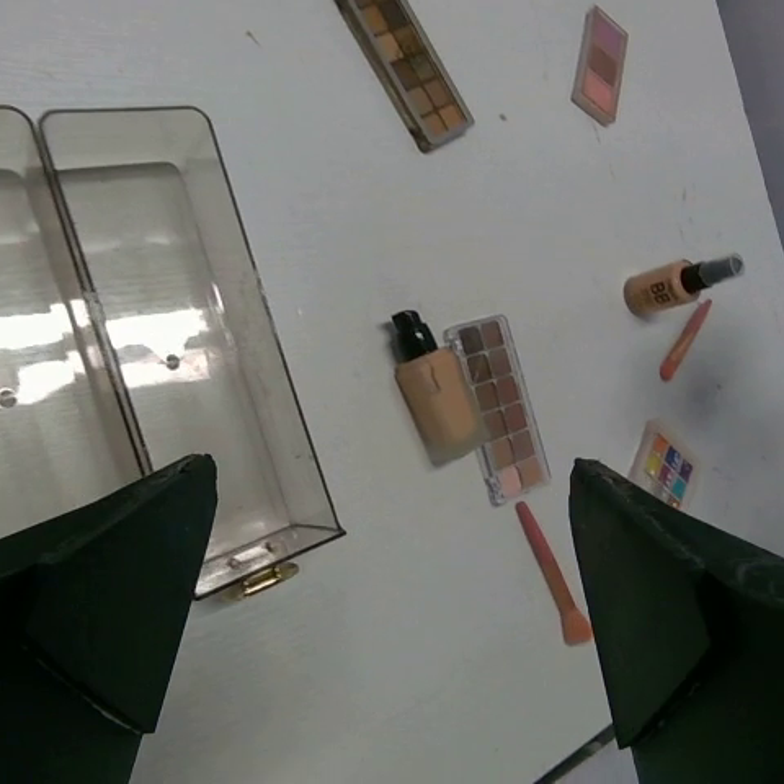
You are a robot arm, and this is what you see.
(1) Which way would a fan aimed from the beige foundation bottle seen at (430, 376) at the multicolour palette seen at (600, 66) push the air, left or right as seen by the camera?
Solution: right
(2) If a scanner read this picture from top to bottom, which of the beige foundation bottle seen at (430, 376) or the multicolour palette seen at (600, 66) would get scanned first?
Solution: the multicolour palette
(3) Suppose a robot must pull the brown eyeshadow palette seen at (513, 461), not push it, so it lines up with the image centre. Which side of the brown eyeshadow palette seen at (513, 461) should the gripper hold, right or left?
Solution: left
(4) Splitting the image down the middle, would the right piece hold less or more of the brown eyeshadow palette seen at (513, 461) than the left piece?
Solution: more
